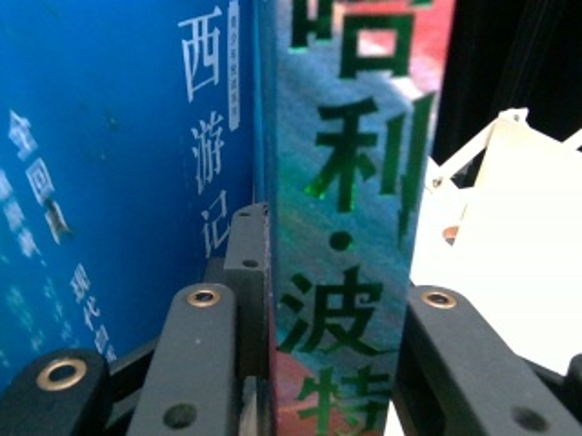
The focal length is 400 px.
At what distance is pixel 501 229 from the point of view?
0.274 meters

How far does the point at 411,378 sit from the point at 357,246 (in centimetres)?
3.5

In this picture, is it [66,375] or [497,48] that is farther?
[497,48]

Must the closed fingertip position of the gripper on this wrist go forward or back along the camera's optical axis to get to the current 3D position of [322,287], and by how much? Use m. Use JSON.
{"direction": "back", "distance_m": 0.053}

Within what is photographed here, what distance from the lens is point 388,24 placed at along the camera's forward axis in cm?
4.5

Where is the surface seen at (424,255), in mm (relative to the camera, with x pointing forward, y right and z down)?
(377, 124, 35)

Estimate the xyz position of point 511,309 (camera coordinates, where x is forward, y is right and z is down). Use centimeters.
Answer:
(32.6, 17.6, 7.3)

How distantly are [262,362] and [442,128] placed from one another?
1.574m

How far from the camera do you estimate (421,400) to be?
73mm

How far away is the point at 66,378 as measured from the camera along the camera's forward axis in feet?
0.190

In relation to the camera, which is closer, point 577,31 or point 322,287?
point 322,287

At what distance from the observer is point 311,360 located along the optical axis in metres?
0.066

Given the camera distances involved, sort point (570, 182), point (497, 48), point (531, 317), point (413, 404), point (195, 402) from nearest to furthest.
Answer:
point (195, 402)
point (413, 404)
point (570, 182)
point (531, 317)
point (497, 48)

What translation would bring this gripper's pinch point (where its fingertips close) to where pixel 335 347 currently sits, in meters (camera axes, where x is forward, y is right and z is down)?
(-0.048, 0.005, 0.015)

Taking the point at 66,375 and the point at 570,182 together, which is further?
the point at 570,182

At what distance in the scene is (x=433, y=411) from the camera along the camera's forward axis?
71 millimetres

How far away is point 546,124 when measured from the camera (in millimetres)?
1345

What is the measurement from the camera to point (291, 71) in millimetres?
47

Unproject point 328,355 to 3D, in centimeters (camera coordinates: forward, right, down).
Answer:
(6.6, 0.6, 2.3)

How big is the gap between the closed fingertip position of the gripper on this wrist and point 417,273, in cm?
26.9

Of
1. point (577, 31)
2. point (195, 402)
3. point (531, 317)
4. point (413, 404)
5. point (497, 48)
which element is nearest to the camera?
point (195, 402)

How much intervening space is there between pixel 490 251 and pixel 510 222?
2.9 centimetres

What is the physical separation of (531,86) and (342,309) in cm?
157.2

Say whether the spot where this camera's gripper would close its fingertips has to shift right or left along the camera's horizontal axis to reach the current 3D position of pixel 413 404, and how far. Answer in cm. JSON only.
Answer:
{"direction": "right", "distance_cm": 2.0}

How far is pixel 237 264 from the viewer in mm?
82

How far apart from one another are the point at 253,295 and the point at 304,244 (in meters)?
0.029
